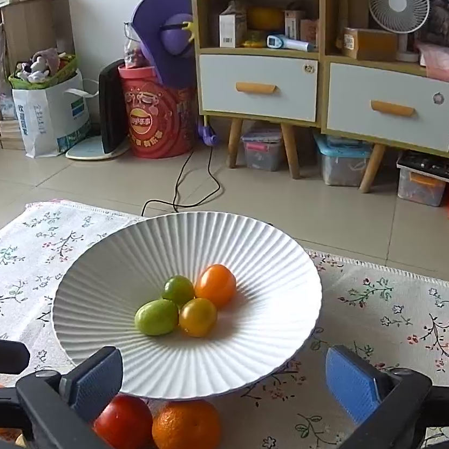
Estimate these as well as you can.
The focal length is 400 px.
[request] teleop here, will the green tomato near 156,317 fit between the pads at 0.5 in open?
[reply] No
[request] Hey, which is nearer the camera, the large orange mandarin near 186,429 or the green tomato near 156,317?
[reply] It looks like the large orange mandarin is nearer.
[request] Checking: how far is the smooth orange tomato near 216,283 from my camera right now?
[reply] Close to 12.5 in.
